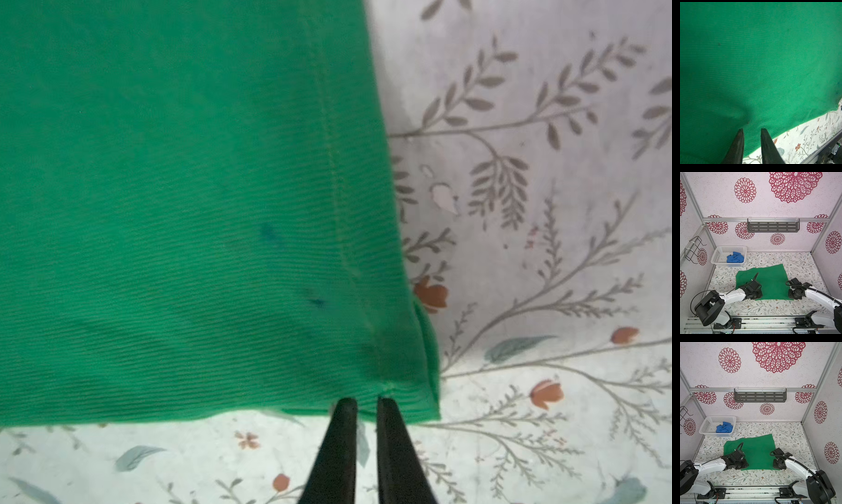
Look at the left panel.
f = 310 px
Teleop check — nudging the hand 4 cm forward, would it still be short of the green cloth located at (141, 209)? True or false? False.
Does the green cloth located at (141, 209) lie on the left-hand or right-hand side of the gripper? left
